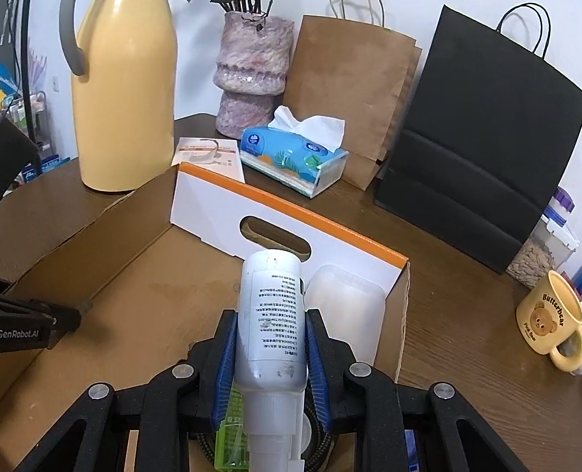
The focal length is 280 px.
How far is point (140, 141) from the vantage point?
0.939 ft

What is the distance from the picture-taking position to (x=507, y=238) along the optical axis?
338 mm

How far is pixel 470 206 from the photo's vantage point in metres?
0.350

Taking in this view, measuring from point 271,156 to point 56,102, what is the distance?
4.647ft

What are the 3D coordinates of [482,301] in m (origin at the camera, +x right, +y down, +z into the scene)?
(0.255, 0.084, 0.306)

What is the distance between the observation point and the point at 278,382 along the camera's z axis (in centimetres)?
9.0

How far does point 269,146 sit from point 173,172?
17.4cm

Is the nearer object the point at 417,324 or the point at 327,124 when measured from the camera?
the point at 417,324

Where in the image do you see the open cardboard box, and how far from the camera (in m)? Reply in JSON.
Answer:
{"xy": [164, 281], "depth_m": 0.226}

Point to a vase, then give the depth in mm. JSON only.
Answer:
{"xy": [252, 69], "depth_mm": 406}

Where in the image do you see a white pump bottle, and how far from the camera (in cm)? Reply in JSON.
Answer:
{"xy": [272, 322], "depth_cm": 10.4}

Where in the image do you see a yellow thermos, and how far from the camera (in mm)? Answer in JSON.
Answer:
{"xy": [122, 87], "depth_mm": 232}

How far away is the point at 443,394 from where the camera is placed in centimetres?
6.2

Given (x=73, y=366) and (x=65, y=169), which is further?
(x=65, y=169)

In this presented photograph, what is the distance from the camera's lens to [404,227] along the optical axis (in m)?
0.392

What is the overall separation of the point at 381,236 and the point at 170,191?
25.9 cm

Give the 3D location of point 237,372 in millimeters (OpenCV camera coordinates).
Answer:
(-19, 49, 93)

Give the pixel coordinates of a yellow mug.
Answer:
(552, 322)

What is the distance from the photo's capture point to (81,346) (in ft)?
0.519

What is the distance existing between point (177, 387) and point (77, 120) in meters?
0.336

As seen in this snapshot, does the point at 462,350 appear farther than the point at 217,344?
Yes

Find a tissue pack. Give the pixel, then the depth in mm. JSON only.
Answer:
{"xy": [293, 156], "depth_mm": 368}

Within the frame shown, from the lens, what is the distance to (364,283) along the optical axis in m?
0.223
